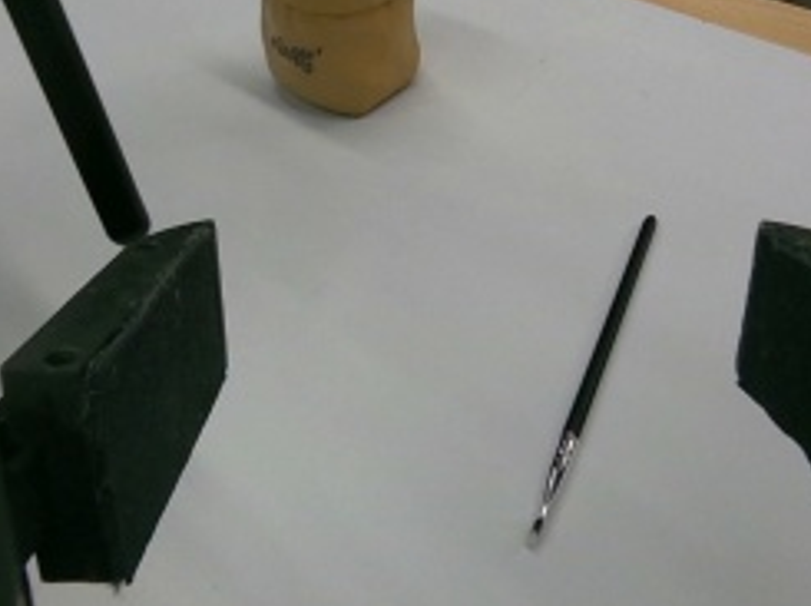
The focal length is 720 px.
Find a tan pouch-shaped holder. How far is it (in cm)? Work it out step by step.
Pixel: (339, 18)
Edge pixels: (263, 16), (412, 16)
Span in the image = 412 - 263 = 149 px
Real span ≈ 7.4 cm
Depth = focal length · real span / span in the image = 720 · 7.4 / 149 = 35.8 cm
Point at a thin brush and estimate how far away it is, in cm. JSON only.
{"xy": [597, 375], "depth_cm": 24.8}
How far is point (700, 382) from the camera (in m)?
0.248
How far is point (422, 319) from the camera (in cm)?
27.4
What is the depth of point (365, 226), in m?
0.314
